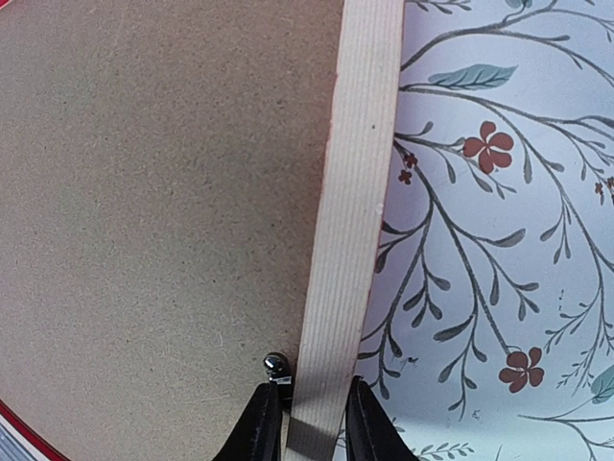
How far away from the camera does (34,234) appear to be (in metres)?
0.113

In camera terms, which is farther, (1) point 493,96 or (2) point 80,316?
(2) point 80,316

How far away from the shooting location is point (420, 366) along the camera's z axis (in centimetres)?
9.7

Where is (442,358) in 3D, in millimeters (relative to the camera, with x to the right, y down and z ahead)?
(44, 42, 95)

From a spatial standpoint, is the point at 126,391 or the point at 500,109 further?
the point at 126,391

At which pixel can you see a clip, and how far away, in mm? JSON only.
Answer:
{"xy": [276, 365], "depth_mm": 99}

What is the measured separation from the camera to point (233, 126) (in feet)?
0.309

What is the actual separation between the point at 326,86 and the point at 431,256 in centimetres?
5.9

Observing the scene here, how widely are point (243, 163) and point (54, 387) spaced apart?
162 mm

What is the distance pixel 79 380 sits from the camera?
0.119 meters

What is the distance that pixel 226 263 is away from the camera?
99 millimetres

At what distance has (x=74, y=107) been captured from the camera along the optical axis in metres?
0.103

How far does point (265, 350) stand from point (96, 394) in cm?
9.6

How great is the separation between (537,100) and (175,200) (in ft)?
0.395

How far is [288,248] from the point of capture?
0.096m

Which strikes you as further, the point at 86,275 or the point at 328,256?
the point at 86,275

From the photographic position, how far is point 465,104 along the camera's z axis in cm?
8.5

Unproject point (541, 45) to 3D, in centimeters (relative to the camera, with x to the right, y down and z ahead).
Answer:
(7.6, -6.0, 7.7)
